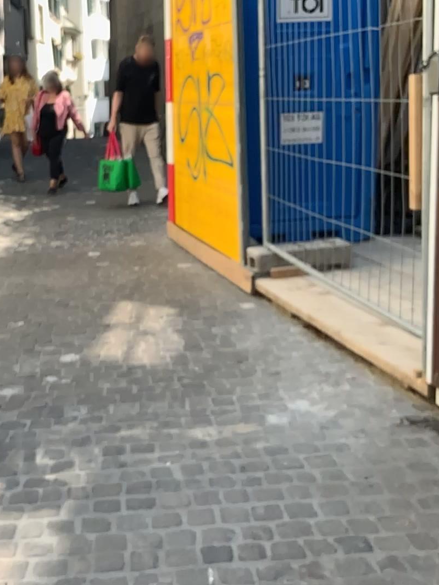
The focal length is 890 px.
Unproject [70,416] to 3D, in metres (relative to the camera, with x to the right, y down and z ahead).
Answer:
(-0.60, 0.50, 3.54)

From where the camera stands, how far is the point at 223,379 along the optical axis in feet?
12.9

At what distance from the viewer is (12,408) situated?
3649 mm

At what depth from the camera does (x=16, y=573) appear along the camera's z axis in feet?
7.96

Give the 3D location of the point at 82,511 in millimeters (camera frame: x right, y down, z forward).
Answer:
(-424, 679, 2761)

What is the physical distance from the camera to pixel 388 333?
4.22 meters

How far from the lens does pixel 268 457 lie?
3.12 m

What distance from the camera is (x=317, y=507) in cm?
276

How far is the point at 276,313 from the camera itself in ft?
16.3

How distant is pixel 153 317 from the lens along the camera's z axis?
16.3 ft

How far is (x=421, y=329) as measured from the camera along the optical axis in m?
4.04
